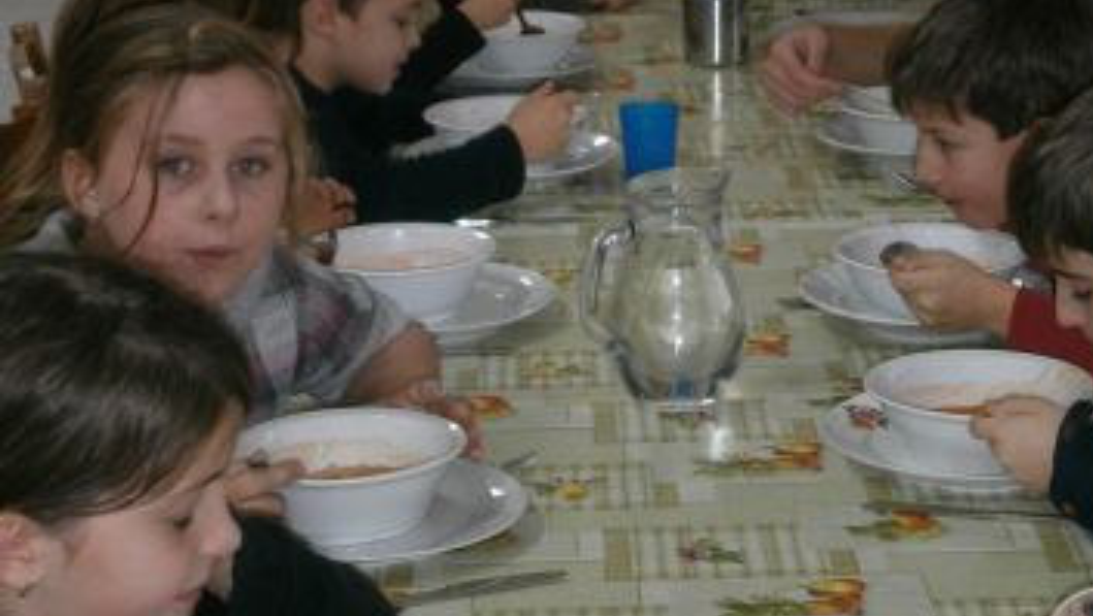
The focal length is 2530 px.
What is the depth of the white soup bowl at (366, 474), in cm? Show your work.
Opposite edges: (240, 451), (465, 451)
Actual size ≈ 16.5 cm
Apparent size = 465 − 240 = 225 px
Distance from the camera = focal length × actual size / apparent size = 2530 × 16.5 / 225 = 185.5 cm
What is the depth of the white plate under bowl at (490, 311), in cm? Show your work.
Opposite edges: (451, 349), (534, 269)
Actual size ≈ 10.7 cm
Apparent size = √((534 − 451)² + (349 − 269)²) = 115 px
Distance from the camera = focal length × actual size / apparent size = 2530 × 10.7 / 115 = 235.4 cm
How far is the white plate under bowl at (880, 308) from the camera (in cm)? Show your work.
Opposite edges: (807, 271), (978, 342)
Actual size ≈ 16.9 cm
Apparent size = √((978 − 807)² + (342 − 271)²) = 185 px
Distance from the camera = focal length × actual size / apparent size = 2530 × 16.9 / 185 = 231.1 cm
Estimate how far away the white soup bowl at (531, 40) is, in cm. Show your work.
Opposite edges: (485, 43), (581, 47)
Actual size ≈ 13.0 cm
Apparent size = √((581 − 485)² + (47 − 43)²) = 96 px
Distance from the camera = focal length × actual size / apparent size = 2530 × 13.0 / 96 = 342.6 cm
